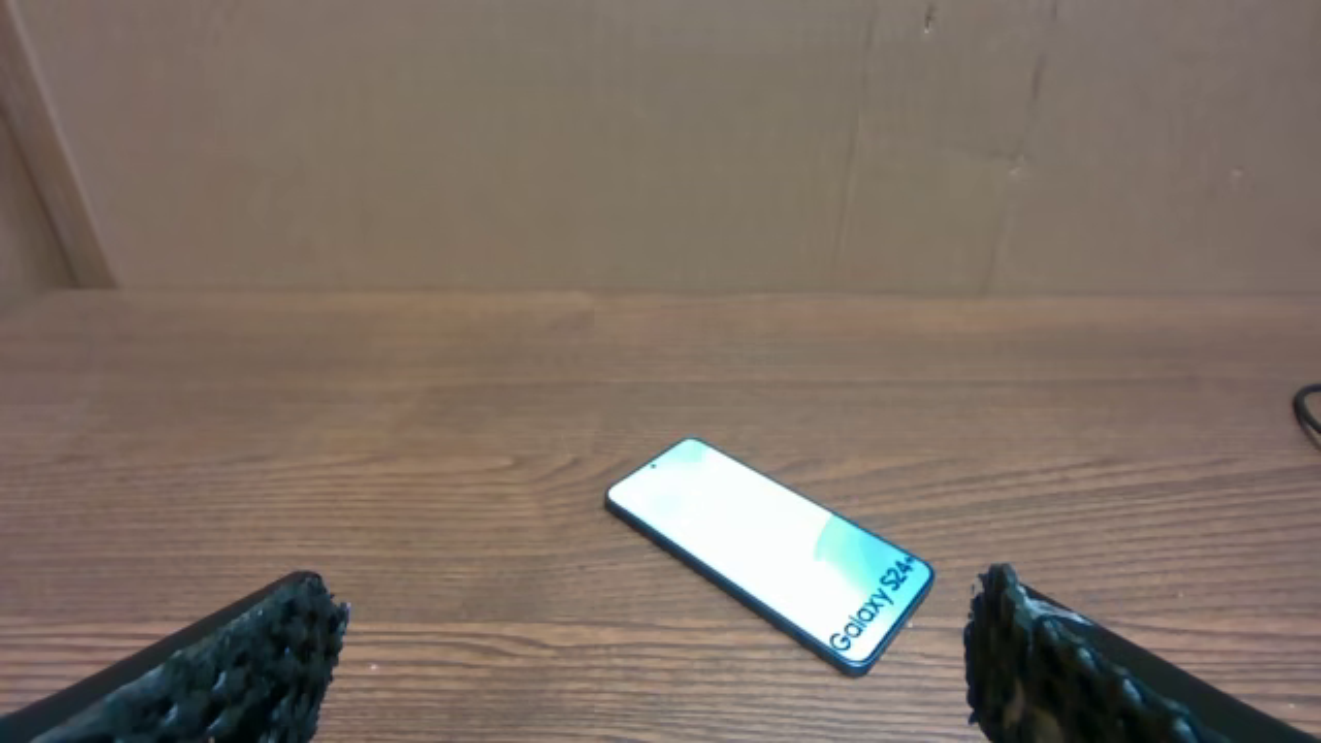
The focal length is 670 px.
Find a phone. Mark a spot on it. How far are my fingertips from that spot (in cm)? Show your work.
Where the fingertips would meet: at (656, 610), depth ≈ 9.5 cm
Phone: at (836, 587), depth ≈ 31.1 cm
Forward = object depth - fingertip depth = 31.1 - 9.5 = 21.6 cm
Right of the fingertips ≈ 8.2 cm
Down from the fingertips ≈ 6.6 cm
Total distance = √(forward² + right² + down²) = √(21.6² + 8.2² + 6.6²) = 24.0 cm
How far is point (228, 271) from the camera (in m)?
0.621
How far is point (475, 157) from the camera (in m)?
0.567
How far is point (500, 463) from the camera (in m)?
0.406
